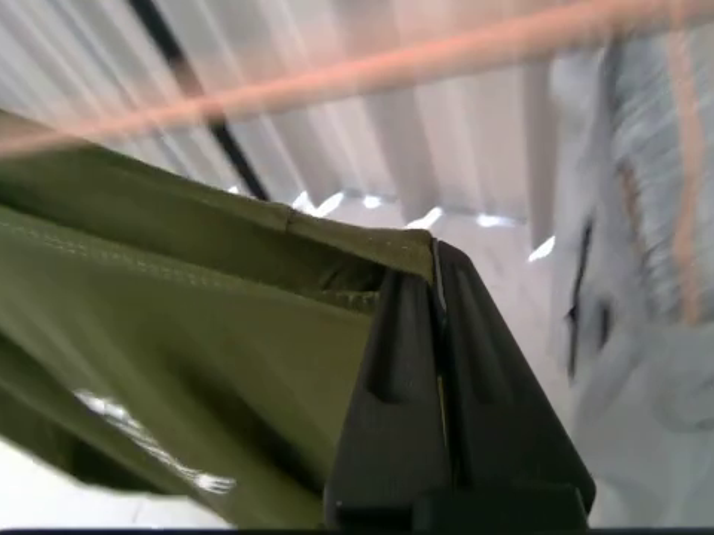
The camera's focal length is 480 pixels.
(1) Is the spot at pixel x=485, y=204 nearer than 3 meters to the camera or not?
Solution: yes
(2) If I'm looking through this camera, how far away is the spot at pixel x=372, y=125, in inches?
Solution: That's 51.2 inches.
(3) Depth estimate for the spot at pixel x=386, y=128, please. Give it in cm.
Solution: Estimated at 132.4 centimeters.
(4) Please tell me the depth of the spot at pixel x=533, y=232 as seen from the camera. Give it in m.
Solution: Estimated at 1.323 meters.
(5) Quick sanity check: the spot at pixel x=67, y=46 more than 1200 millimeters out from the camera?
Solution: yes
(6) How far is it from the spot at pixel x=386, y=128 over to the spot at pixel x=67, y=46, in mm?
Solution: Approximately 1165 millimeters.
